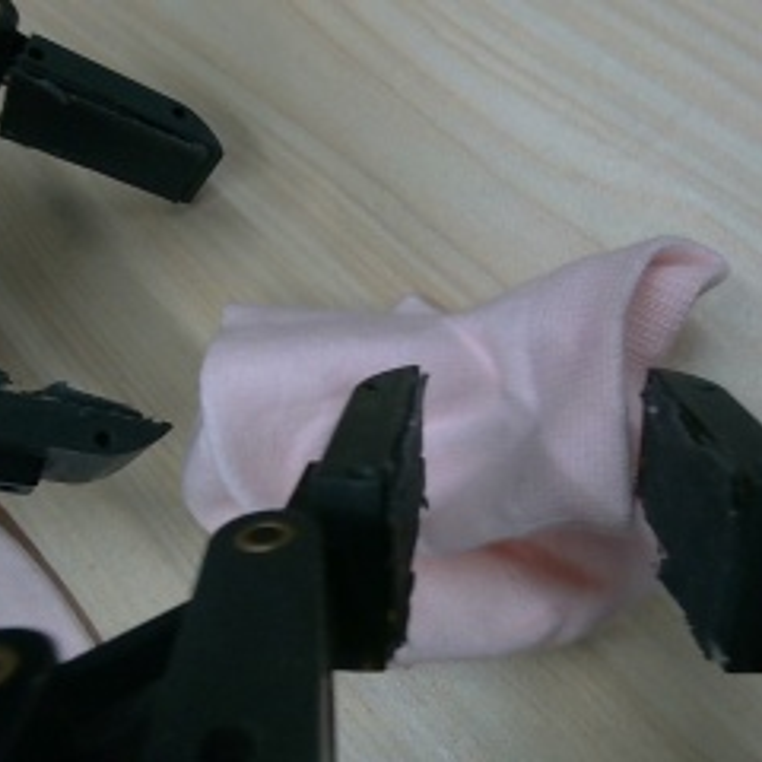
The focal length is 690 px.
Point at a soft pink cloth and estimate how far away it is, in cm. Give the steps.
Pixel: (534, 547)
Edges: (444, 316), (500, 651)
Apparent size = sqrt((500 - 444)^2 + (651 - 316)^2) = 340 px
True size: about 6.0 cm
Distance = focal length * true size / apparent size = 690 * 6.0 / 340 = 12.2 cm
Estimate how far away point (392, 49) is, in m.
0.17
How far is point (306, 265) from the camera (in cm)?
15.9
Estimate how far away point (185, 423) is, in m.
0.16
